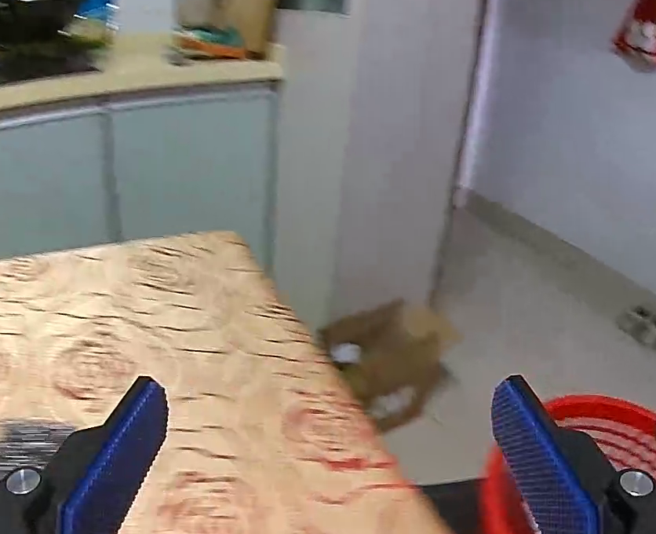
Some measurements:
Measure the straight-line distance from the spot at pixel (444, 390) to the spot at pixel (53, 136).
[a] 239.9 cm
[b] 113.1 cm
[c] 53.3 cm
b
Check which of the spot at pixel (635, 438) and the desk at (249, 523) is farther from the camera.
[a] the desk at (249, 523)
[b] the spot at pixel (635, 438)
b
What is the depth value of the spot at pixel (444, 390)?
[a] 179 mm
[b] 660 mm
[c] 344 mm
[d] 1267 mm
d
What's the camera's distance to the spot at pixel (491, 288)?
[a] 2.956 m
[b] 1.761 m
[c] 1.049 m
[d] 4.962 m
b
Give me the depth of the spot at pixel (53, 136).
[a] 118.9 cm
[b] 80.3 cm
b
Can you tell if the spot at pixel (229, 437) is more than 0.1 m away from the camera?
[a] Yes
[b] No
a
